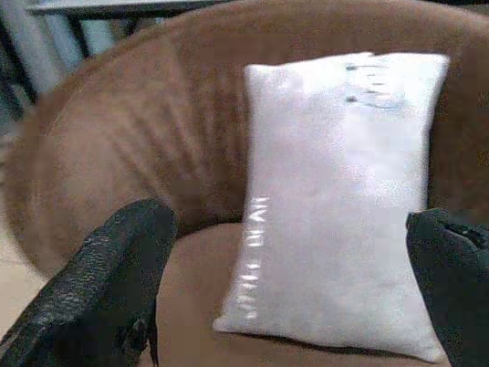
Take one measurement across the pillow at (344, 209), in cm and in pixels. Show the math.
Physical size ≈ 38.0 cm
Edges: (326, 346), (365, 54)
Apparent size = √((365 − 326)² + (346 − 54)²) = 295 px
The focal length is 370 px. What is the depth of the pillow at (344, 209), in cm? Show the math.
Distance = focal length × physical size / apparent size = 370 × 38.0 / 295 = 47.7 cm
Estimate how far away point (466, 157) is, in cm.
49.0
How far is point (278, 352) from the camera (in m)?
0.469
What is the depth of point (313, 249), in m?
0.441
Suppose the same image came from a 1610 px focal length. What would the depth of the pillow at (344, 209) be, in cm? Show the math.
Distance = focal length × physical size / apparent size = 1610 × 38.0 / 295 = 207.4 cm
